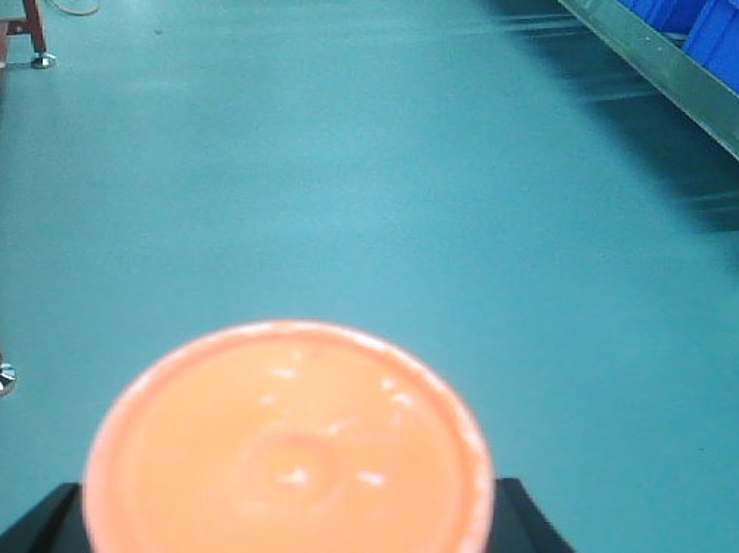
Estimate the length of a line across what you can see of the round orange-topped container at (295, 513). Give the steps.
Actual size ~ 4.9 cm
Edges: (86, 513), (490, 513)
Size in the image = 490 - 86 = 404 px
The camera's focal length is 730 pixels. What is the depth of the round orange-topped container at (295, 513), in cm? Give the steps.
Depth = focal length * actual size / size in the image = 730 * 4.9 / 404 = 8.9 cm
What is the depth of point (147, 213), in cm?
183.6
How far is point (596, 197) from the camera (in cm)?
186.3
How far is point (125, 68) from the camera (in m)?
2.413
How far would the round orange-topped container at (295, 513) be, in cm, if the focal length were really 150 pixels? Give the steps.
Depth = focal length * actual size / size in the image = 150 * 4.9 / 404 = 1.8 cm
